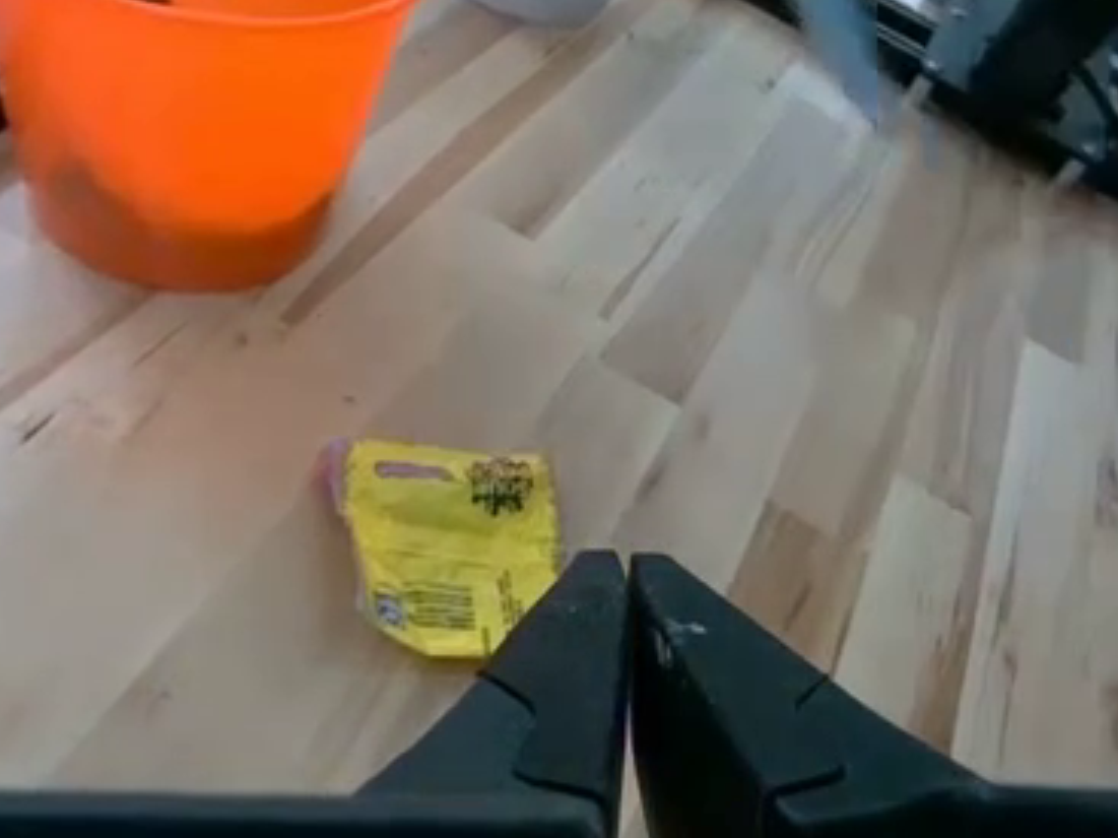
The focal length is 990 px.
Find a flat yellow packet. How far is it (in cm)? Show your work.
Location: (446, 540)
Edge pixels: (351, 550), (559, 550)
Span in the image = 559 − 351 = 208 px
True span ≈ 6.7 cm
Depth = focal length × true span ÷ span in the image = 990 × 6.7 ÷ 208 = 31.9 cm
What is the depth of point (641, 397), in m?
0.384
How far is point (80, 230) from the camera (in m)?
0.330
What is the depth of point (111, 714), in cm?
25.3
